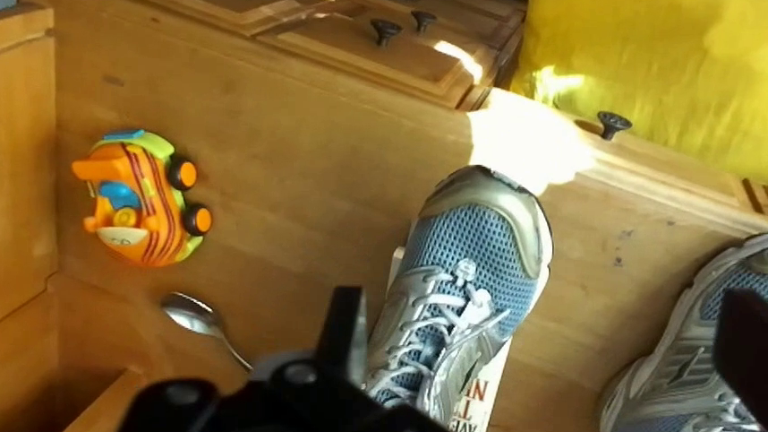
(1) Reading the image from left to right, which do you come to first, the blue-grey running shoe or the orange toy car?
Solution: the orange toy car
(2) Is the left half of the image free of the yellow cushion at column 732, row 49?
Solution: yes
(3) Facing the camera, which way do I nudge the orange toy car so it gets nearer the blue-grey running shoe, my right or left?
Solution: left
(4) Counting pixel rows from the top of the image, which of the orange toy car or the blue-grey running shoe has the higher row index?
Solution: the blue-grey running shoe
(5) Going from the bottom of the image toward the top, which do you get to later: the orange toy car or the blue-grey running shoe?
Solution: the orange toy car
